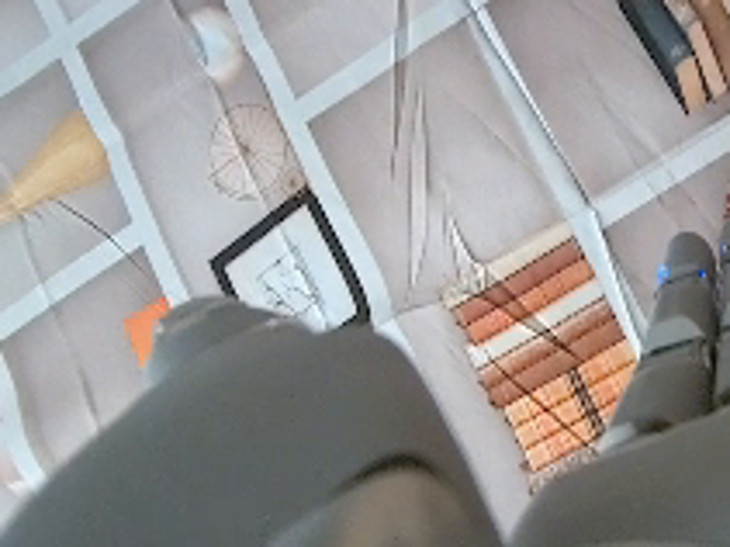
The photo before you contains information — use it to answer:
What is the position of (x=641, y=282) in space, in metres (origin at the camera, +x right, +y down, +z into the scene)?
(0.176, 0.007, 0.480)

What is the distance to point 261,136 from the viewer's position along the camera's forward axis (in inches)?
24.39

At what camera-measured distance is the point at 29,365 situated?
72.0 centimetres

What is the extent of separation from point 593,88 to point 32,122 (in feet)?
1.470

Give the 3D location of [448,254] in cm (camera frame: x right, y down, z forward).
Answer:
(5.8, -1.2, 54.7)

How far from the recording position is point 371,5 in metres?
0.575

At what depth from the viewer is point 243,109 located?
2.057 feet

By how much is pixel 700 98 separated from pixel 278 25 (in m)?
0.317

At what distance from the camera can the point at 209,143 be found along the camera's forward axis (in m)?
0.641

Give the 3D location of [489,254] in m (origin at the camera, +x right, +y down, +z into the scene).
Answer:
(0.084, -0.011, 0.532)

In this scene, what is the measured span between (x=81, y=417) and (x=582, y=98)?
439 mm

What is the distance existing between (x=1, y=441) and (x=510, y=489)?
0.406 m

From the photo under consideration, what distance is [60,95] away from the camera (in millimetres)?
706

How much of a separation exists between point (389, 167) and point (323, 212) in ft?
0.190

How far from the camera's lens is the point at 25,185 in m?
0.722

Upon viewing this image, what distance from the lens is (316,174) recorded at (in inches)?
23.52

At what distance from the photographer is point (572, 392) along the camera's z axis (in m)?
0.505
